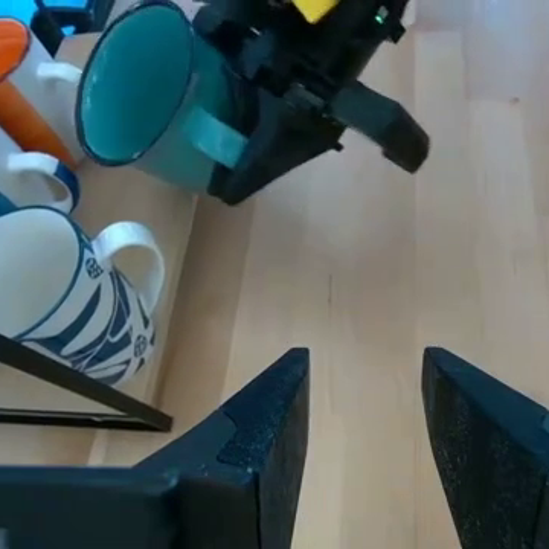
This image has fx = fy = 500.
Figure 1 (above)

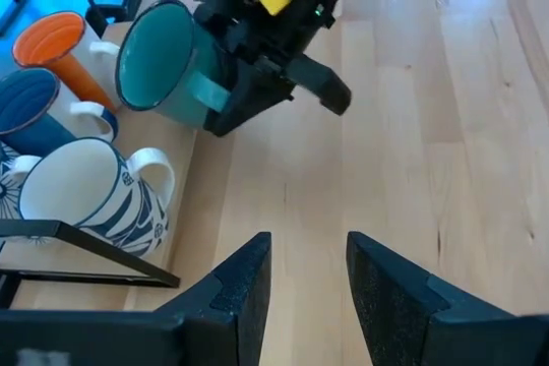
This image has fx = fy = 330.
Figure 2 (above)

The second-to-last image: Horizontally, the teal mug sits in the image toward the left.
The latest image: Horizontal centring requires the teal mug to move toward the right.
